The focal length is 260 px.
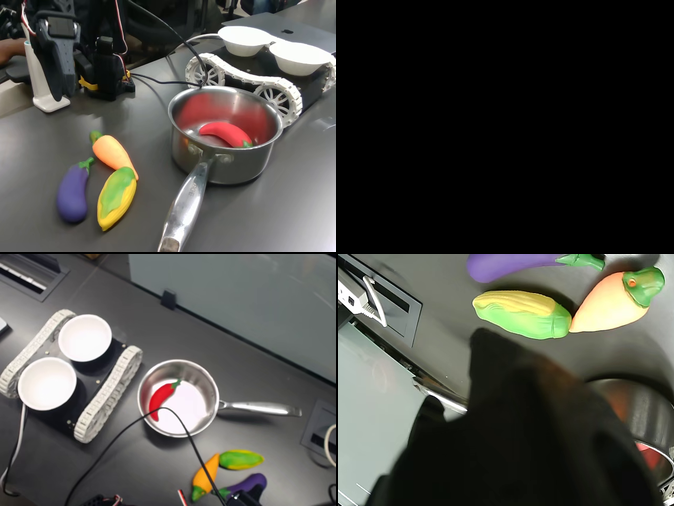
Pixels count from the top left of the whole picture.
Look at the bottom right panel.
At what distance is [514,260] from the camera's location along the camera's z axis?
0.22 metres

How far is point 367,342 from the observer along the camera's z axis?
20.51 inches

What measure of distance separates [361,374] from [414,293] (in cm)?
24.4

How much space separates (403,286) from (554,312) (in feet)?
0.85

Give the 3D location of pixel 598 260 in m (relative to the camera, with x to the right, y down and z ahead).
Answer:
(0.087, -0.112, 0.205)

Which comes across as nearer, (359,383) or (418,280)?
(418,280)

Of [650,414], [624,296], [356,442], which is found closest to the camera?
[624,296]

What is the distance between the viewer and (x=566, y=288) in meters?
0.26

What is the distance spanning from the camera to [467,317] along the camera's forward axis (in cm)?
36.5

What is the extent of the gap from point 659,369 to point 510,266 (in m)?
0.22

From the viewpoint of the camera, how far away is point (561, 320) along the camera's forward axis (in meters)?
0.26

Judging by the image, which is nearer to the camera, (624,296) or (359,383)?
(624,296)

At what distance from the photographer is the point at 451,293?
33.8 centimetres

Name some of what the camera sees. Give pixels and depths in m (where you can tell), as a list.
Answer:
- purple brinjal [523,255]: 0.215 m
- corn cob [523,314]: 0.259 m
- carrot [614,301]: 0.202 m
- recessed table box [384,298]

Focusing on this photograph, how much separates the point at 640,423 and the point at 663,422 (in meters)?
0.04

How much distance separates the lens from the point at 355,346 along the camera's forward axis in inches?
19.74

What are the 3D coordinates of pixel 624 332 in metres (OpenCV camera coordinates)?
(0.136, -0.054, 0.264)

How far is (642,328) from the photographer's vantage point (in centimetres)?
24.8
